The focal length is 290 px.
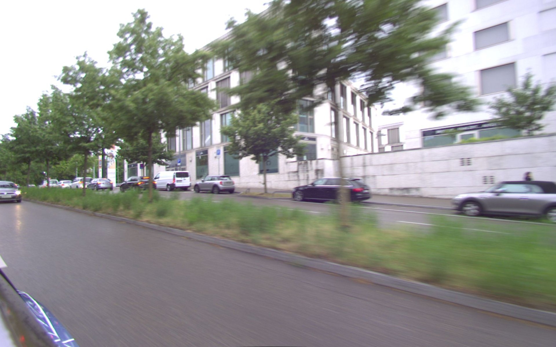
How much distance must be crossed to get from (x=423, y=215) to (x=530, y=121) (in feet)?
34.0

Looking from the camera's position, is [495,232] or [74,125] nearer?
[495,232]

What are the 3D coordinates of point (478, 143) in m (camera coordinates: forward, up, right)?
(17.17, 1.70, 12.20)

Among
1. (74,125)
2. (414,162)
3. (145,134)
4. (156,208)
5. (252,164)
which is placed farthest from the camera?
(252,164)

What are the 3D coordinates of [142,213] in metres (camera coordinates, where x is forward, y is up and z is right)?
(9.43, -1.31, -4.27)

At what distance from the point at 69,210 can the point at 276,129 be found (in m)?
11.4

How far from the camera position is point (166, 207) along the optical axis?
29.1 ft

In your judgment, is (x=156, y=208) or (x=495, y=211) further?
(x=495, y=211)

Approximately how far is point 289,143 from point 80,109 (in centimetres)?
1246

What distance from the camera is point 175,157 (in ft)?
110

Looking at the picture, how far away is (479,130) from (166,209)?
22.6 m

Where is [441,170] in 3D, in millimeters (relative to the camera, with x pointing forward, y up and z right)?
(18445, 143, 10710)

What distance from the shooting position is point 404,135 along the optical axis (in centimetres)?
6423

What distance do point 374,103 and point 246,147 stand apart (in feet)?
46.7

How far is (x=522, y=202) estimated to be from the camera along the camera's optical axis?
10.3 meters

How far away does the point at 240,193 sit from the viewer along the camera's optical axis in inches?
798

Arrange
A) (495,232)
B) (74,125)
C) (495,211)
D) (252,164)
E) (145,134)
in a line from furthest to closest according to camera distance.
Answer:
(252,164), (74,125), (145,134), (495,211), (495,232)

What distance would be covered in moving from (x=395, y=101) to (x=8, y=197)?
2469 centimetres

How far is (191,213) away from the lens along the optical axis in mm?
8514

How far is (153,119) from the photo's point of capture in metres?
10.3

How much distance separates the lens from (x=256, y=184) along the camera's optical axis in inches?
1155

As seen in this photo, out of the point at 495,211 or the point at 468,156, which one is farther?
the point at 468,156

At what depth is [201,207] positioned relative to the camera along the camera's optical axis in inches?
348
